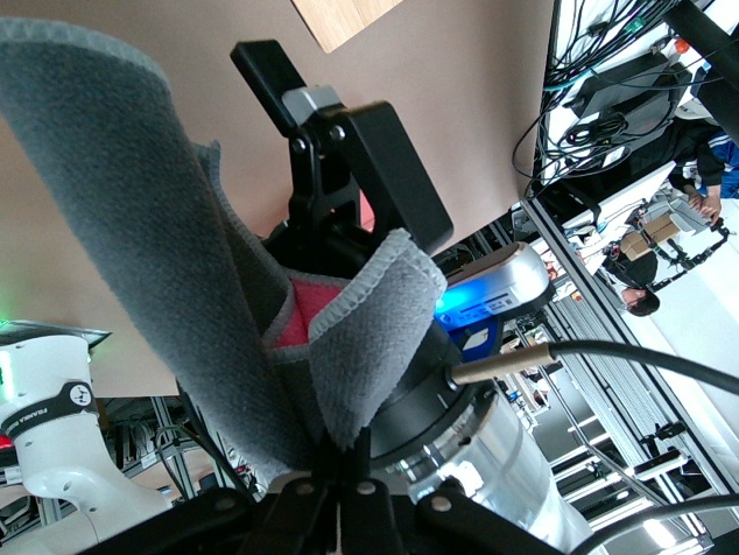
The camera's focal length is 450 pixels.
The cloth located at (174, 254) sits 139mm from the camera.
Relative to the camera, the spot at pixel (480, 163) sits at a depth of 1004mm.
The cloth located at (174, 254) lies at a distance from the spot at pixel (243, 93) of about 461mm.
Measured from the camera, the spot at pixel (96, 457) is 800mm away.
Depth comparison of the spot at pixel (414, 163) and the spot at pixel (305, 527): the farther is the spot at pixel (414, 163).
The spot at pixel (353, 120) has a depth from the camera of 187mm.
